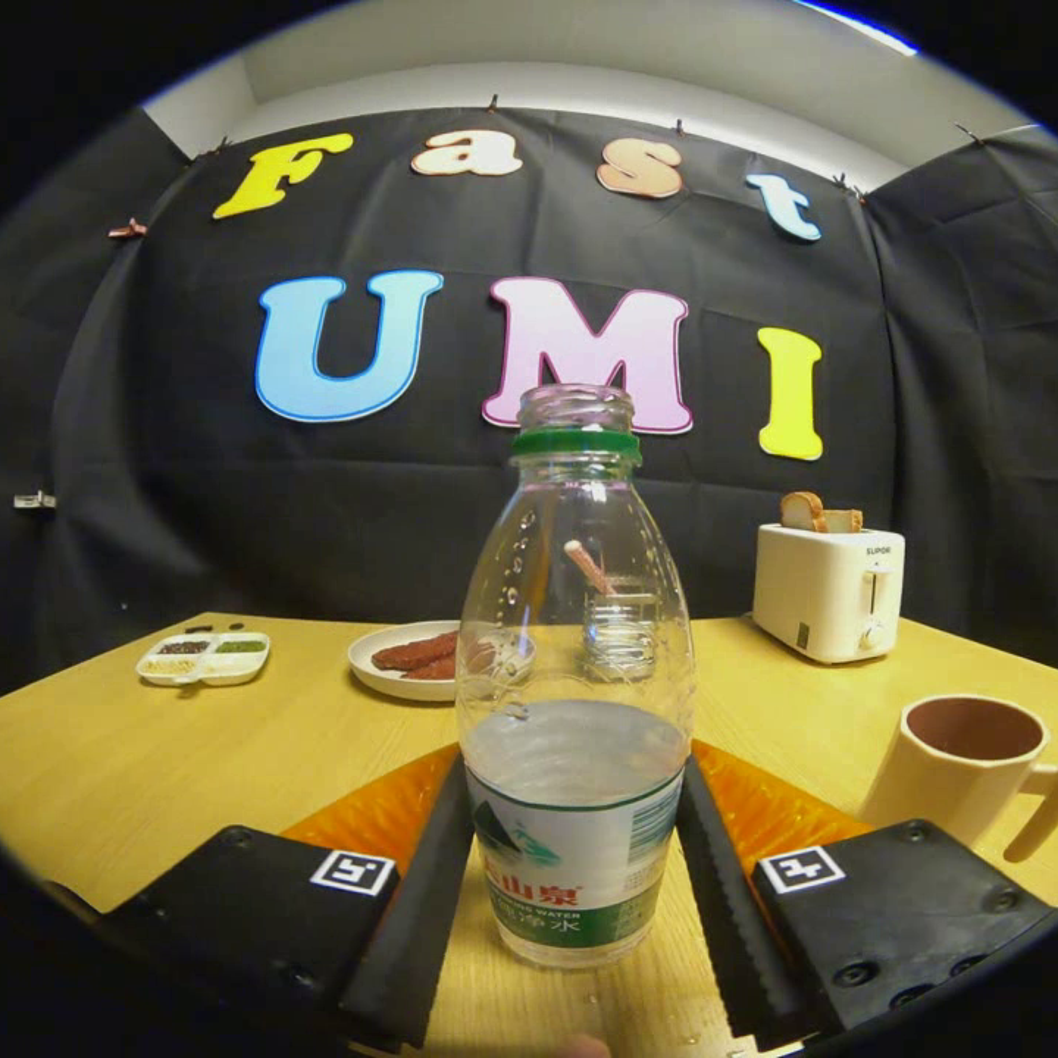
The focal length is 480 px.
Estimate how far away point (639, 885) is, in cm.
10.6
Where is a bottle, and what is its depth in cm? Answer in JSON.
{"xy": [575, 685], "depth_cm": 9.9}
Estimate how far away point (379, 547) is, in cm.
65.8
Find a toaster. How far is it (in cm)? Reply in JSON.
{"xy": [829, 575], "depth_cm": 47.7}
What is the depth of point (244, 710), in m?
0.32
